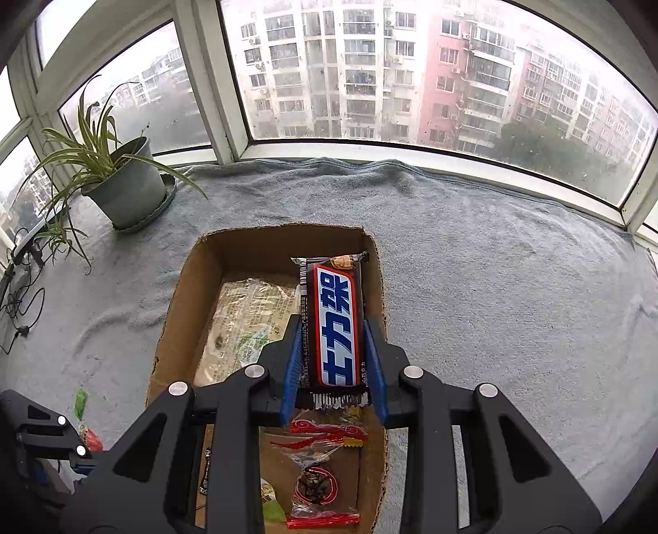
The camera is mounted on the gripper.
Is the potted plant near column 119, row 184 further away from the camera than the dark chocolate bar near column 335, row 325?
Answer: Yes
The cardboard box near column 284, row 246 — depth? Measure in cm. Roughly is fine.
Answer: 24
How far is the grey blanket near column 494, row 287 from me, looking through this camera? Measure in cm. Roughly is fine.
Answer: 24
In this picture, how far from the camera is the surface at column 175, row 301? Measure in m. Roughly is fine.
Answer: 0.19
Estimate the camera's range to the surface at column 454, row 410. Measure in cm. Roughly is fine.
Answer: 6
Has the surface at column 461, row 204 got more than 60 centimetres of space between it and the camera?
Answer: No
